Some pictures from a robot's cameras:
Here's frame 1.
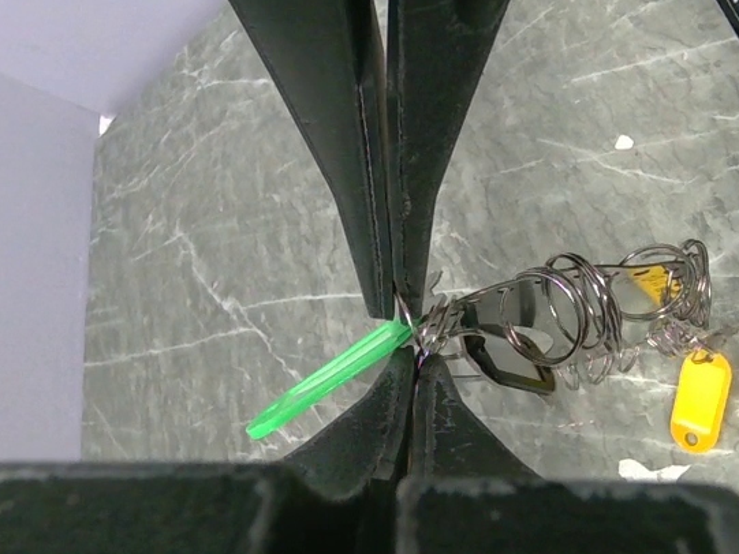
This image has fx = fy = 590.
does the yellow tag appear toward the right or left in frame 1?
right

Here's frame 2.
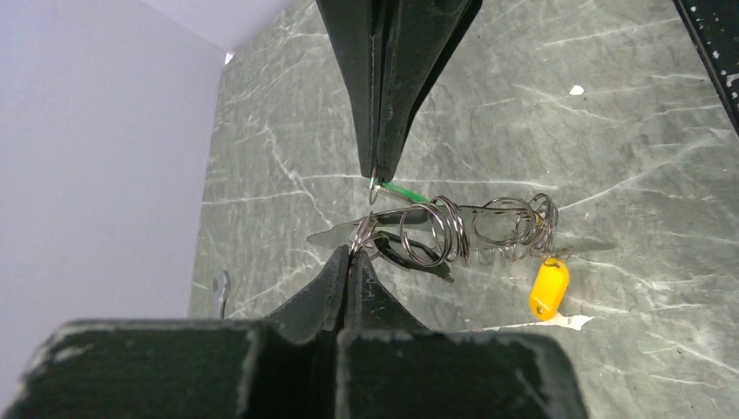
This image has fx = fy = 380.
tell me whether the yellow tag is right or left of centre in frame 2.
right

